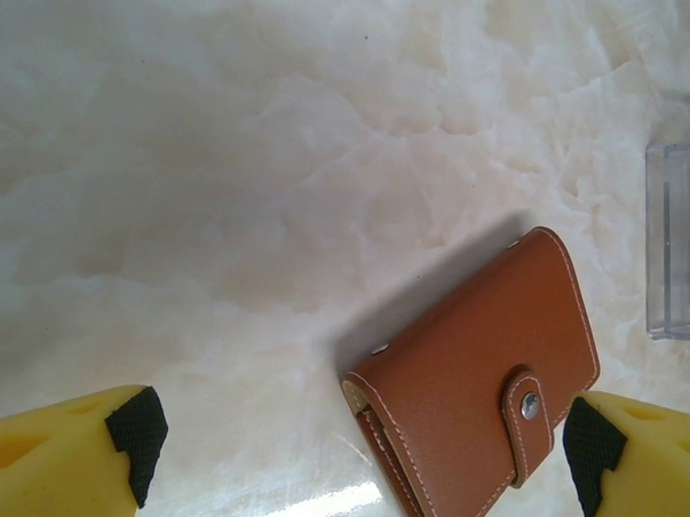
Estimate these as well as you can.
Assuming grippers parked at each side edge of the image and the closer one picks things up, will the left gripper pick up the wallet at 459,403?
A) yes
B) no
B)
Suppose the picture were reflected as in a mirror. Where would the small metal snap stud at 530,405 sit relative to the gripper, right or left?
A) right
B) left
B)
